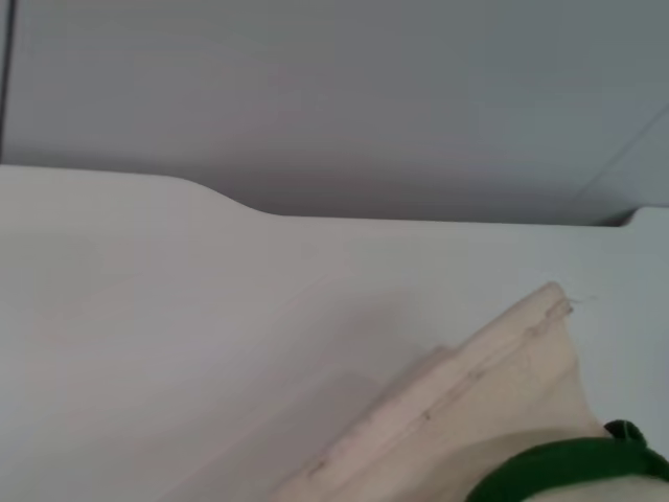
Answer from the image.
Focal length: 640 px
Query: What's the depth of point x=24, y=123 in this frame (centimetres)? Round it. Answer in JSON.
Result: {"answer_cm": 33}
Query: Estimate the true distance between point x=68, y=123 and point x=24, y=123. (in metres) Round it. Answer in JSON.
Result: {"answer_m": 0.02}
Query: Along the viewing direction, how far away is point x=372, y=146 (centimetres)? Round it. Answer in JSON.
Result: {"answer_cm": 41}
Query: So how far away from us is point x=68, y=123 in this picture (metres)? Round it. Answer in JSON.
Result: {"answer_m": 0.34}
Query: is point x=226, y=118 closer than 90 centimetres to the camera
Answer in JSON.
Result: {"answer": true}
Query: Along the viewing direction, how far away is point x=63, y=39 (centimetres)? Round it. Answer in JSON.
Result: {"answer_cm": 30}
